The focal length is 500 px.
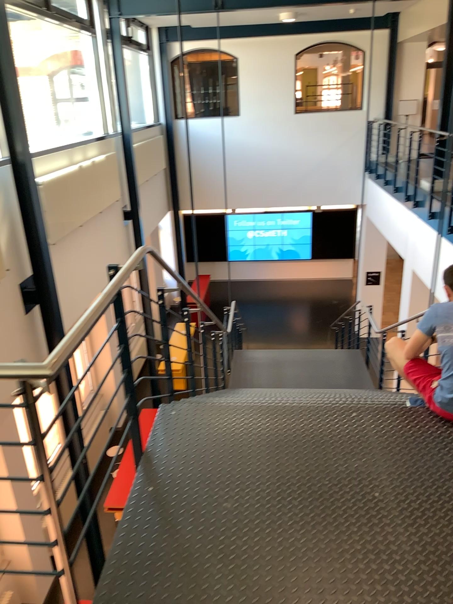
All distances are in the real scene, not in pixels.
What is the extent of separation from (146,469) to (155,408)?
634 mm

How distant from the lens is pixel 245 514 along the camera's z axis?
2.07 m

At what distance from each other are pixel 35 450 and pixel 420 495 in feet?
5.14

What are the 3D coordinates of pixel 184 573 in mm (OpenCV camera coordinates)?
(-150, 1008, 1819)

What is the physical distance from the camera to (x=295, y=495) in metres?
2.16

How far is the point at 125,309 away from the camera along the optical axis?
2471 mm

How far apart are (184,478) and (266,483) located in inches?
14.7

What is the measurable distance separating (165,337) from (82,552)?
1754mm

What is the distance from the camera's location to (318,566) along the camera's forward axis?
6.00 feet

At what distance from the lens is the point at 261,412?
275 centimetres

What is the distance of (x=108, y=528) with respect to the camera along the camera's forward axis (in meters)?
2.03

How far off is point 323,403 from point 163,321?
119 centimetres

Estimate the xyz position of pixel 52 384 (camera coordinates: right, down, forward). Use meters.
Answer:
(-0.56, 0.29, 1.61)

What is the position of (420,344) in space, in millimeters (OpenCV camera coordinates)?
(1047, 264, 2701)

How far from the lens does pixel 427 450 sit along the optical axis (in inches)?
93.8

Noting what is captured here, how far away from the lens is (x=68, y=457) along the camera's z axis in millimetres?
1797

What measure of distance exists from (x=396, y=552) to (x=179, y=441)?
1.12 metres

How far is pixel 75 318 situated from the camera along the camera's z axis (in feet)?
6.25
